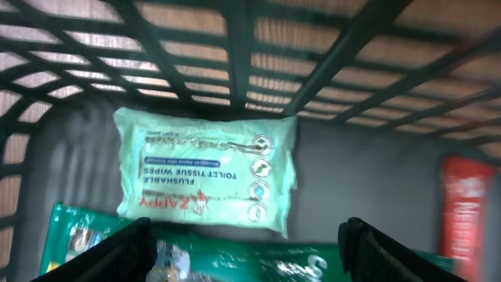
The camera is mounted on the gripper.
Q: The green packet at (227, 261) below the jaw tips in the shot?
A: yes
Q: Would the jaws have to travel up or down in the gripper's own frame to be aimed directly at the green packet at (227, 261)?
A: down
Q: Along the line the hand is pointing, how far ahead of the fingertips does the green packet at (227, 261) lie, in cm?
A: approximately 5 cm
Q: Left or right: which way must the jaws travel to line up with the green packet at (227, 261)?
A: left
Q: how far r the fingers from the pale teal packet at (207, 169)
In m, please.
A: approximately 0.08 m
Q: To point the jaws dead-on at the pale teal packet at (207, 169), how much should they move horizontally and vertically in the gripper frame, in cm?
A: left 3 cm, down 2 cm
